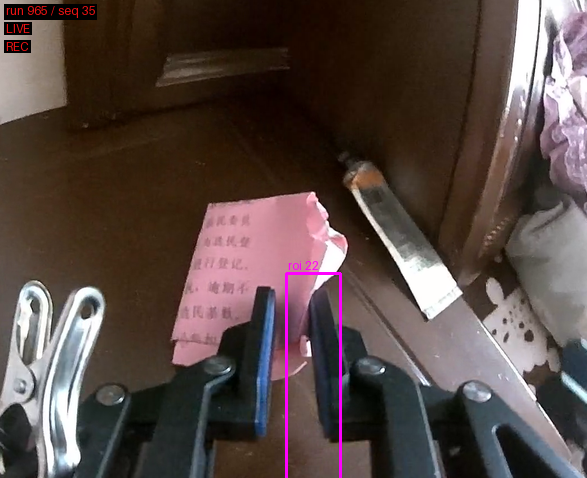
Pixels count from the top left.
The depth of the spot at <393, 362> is sixteen centimetres.
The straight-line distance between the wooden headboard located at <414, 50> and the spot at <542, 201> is twenty-one centimetres.
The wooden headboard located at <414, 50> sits seventeen centimetres from the camera.
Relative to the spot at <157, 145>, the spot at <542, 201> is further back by eight centimetres.
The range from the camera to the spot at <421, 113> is eighteen centimetres.
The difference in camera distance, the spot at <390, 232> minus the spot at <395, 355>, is four centimetres.
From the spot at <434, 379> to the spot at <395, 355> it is three centimetres.
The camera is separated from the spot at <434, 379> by sixteen centimetres.
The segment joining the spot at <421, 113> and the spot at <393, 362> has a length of fourteen centimetres.
